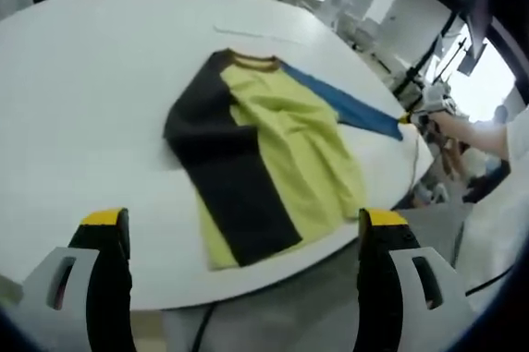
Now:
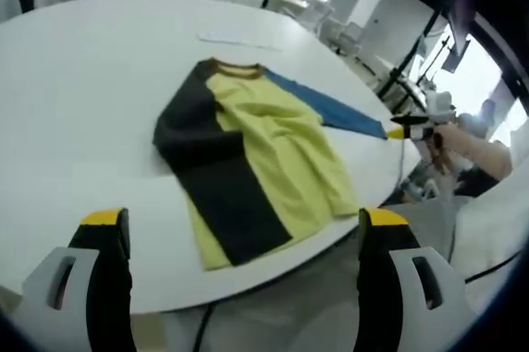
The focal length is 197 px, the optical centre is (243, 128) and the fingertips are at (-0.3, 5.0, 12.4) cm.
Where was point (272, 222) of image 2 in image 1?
[283, 222]
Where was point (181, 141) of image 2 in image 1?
[193, 135]
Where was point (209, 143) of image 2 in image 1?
[222, 138]
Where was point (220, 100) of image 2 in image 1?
[235, 92]
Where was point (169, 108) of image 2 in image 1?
[181, 100]
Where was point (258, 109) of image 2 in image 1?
[273, 103]
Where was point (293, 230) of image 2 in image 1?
[304, 231]
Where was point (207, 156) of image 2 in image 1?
[219, 151]
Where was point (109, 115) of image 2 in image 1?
[119, 106]
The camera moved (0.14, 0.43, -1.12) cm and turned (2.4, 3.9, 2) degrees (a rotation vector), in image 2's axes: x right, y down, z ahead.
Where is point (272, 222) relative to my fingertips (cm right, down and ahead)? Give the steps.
In image 1: (283, 222)
Lens distortion: small
Without the rotation = (283, 222) rotated by (-2.4, -3.9, -2) degrees = (273, 230)
Disparity in y = 230 - 222 = 8 px, too small to triangulate
Depth ≈ 23.2 cm
Right of the camera ≈ 3.8 cm
Down from the camera ≈ 12.2 cm
From the fingertips = (right, down, depth) - fingertips = (3.8, 12.2, 23.2) - (-0.3, 5.0, 12.4) = (4.1, 7.2, 10.8) cm
Between the fingers? no
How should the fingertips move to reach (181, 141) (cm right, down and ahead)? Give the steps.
In image 1: (193, 135)
Lens distortion: small
Without the rotation = (193, 135) rotated by (-2.4, -3.9, -2) degrees = (179, 146)
Disparity in y = 146 - 141 = 5 px, too small to triangulate
Depth ≈ 23.4 cm
Right of the camera ≈ -7.6 cm
Down from the camera ≈ 1.7 cm
From the fingertips = (right, down, depth) - fingertips = (-7.6, 1.7, 23.4) - (-0.3, 5.0, 12.4) = (-7.3, -3.3, 11.0) cm
Between the fingers? no
